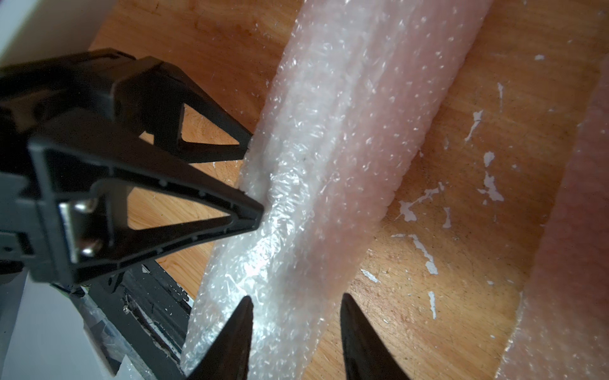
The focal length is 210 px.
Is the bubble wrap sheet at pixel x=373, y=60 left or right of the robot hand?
Right.

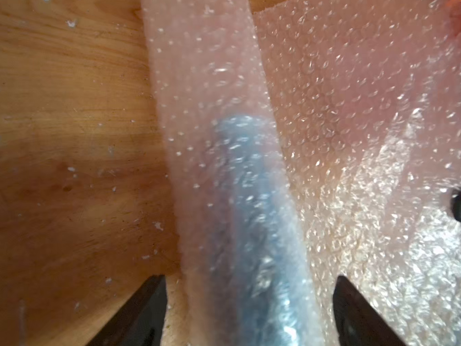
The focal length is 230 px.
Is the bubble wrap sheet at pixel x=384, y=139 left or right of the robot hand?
Right.

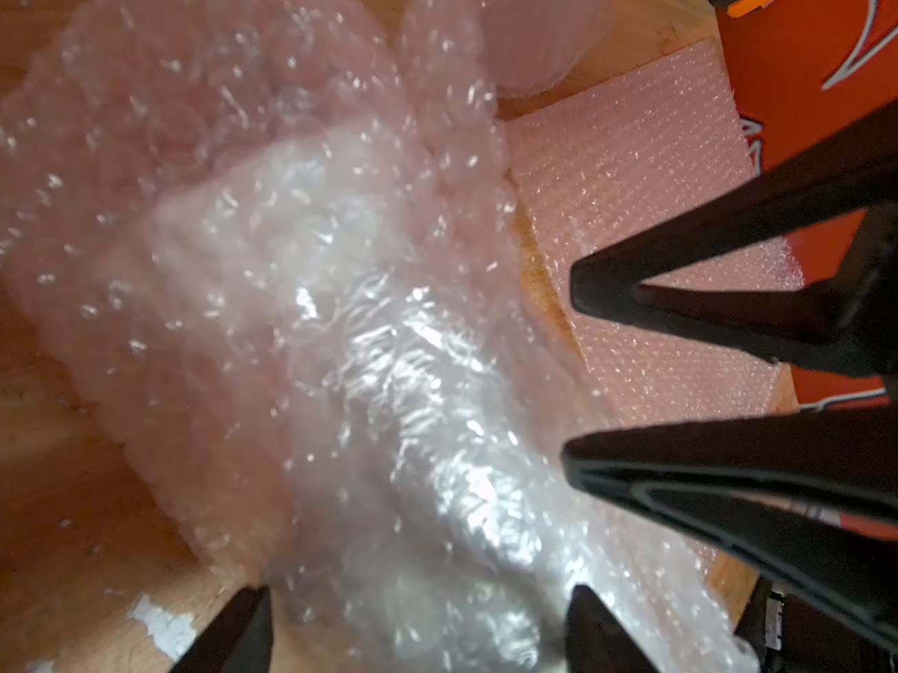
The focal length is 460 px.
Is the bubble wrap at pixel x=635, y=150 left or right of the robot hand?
Right.

